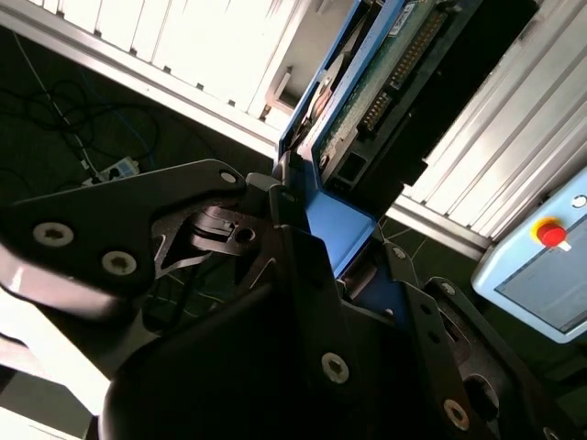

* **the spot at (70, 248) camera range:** 6.6 centimetres
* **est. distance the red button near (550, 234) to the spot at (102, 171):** 139.7 centimetres
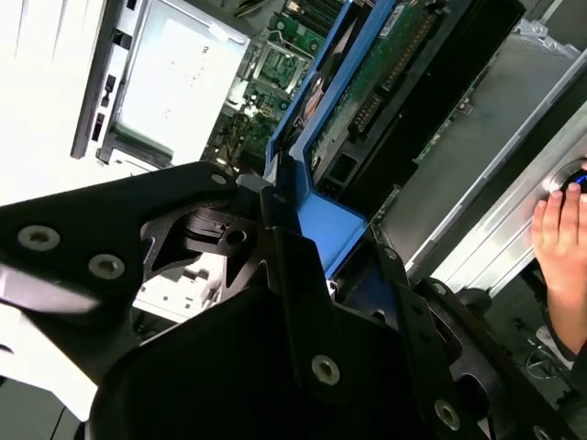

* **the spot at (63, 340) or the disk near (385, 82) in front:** The spot at (63, 340)
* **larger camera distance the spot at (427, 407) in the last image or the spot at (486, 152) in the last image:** The spot at (486, 152) in the last image
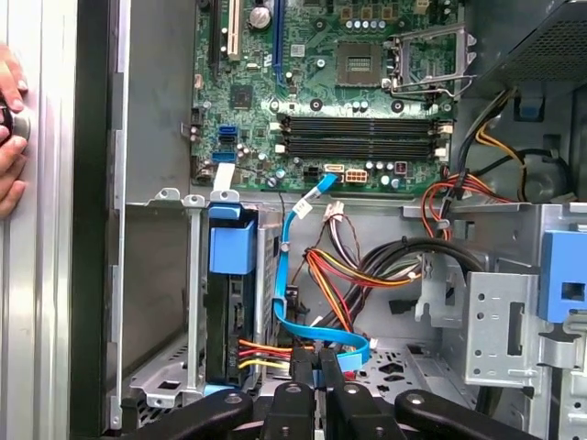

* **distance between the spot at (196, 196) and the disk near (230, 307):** 6.8 centimetres
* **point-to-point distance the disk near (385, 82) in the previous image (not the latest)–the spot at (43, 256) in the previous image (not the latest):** 10.8 centimetres
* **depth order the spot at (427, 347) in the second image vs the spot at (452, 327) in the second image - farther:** The spot at (452, 327) in the second image
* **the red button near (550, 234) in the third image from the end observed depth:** 44.6 centimetres
